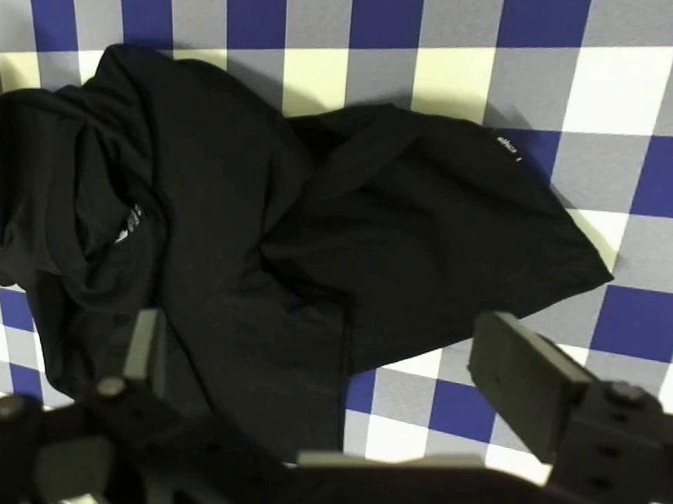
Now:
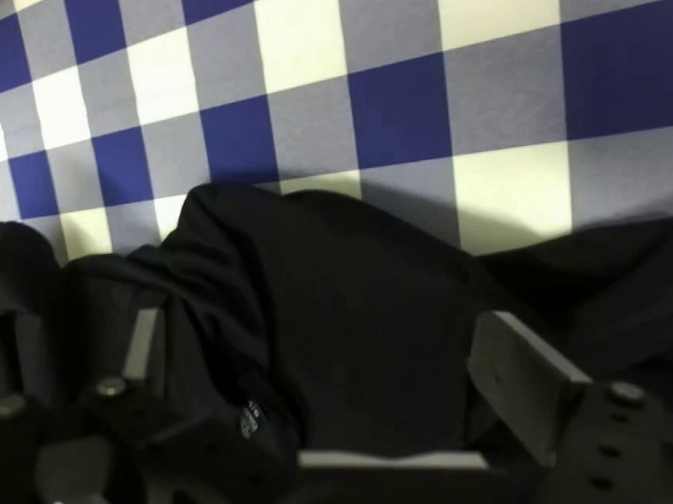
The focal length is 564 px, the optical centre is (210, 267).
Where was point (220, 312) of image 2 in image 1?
[121, 139]
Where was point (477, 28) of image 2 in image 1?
out of view
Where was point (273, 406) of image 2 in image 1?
[152, 210]
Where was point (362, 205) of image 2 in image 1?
[227, 76]
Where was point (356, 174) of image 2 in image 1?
[224, 52]
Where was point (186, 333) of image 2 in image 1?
[95, 153]
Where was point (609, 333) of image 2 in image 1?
[346, 167]
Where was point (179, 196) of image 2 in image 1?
[98, 50]
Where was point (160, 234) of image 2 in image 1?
[81, 78]
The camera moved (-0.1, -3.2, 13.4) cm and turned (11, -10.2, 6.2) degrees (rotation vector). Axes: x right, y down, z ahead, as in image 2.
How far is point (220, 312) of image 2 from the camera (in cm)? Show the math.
In image 1: (121, 139)
Lens distortion: small
With the camera's turn undone = (121, 139) rotated by (-11, 10.2, -6.2) degrees = (216, 255)
Shift in y = 255 − 312 = -57 px
Pixels from centre = 255 − 267 = -12 px
Depth = (focal length × move down − pixels from centre × move ahead) ÷ shift = (564 × (-3.2) − (-12) × 13.4) ÷ (-57) = (-1804.8 − (-160.8)) ÷ (-57) = -1644 ÷ (-57) = 28.8 cm
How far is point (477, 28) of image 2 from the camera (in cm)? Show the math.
In image 1: out of view, so can't triangulate
Depth ≈ 22.3 cm
